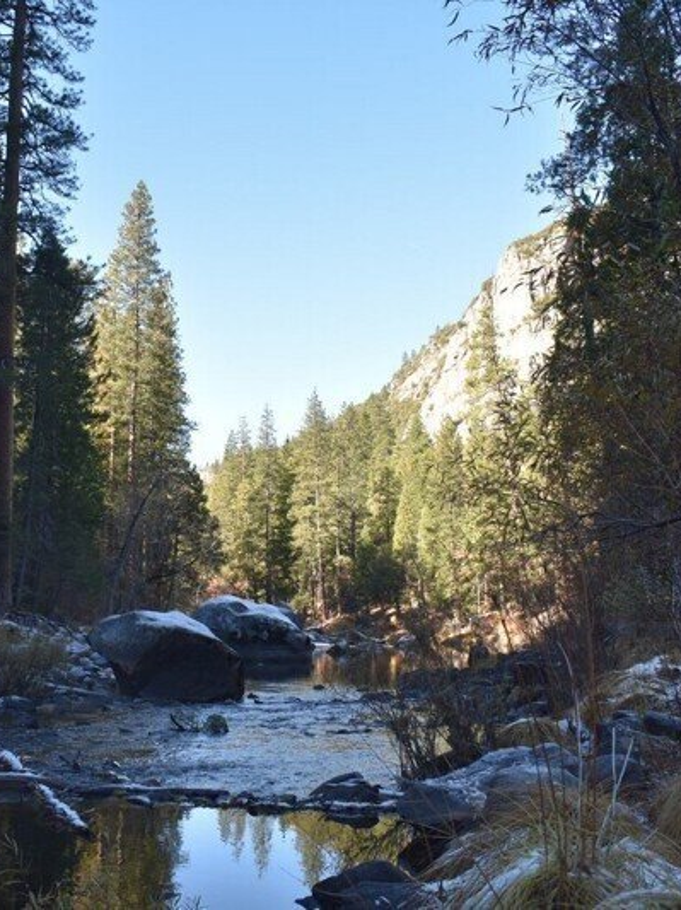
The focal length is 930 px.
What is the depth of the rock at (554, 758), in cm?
590.8
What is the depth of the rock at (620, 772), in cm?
532.4
